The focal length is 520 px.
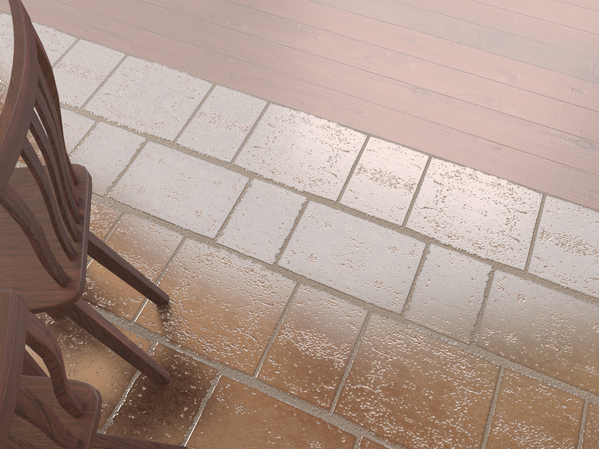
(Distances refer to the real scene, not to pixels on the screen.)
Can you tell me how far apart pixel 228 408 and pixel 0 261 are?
969mm

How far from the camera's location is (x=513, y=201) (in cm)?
226

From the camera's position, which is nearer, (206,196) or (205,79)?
(206,196)

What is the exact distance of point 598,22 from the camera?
283cm

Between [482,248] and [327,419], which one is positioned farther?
[482,248]

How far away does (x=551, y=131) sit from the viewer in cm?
245

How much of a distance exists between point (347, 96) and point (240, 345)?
1328 millimetres

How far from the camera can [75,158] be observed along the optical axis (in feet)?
7.78

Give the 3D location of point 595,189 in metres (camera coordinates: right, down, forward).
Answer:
(1.31, -0.15, 2.29)

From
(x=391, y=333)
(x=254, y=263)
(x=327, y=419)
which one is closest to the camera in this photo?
(x=327, y=419)

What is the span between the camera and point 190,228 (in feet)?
7.19

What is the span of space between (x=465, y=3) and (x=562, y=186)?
1.26m

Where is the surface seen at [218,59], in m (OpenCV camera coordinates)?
(-0.42, -0.85, 2.69)

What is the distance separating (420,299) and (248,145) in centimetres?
104

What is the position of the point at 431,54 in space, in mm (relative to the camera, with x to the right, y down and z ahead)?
(689, -891, 2711)

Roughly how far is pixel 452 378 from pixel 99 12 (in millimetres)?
2594

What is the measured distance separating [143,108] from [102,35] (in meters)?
0.59

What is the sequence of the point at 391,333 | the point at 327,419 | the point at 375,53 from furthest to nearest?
1. the point at 375,53
2. the point at 391,333
3. the point at 327,419

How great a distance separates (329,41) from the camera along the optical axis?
2756 millimetres

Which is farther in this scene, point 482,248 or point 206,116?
point 206,116

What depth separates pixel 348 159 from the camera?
2371mm

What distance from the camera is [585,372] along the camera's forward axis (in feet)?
6.22

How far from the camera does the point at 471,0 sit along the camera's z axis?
115 inches
